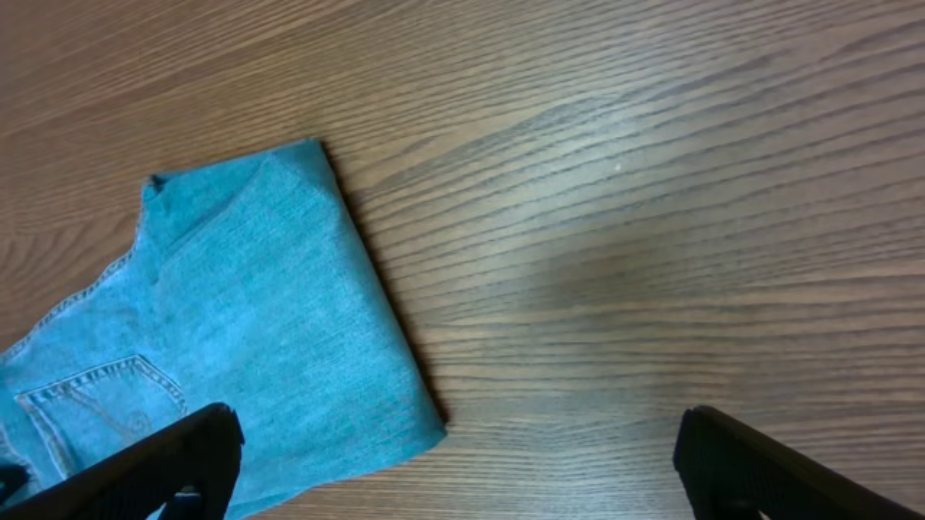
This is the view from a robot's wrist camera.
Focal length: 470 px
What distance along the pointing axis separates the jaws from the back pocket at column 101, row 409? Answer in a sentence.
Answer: Along the tool axis, the back pocket at column 101, row 409 sits beyond the tool tip by 8.9 in.
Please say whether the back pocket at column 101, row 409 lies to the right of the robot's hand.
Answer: nope
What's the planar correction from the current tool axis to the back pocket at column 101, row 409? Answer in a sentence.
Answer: The alignment correction needed for the back pocket at column 101, row 409 in the gripper's own frame is 11.8 in to the left and 8.1 in down.
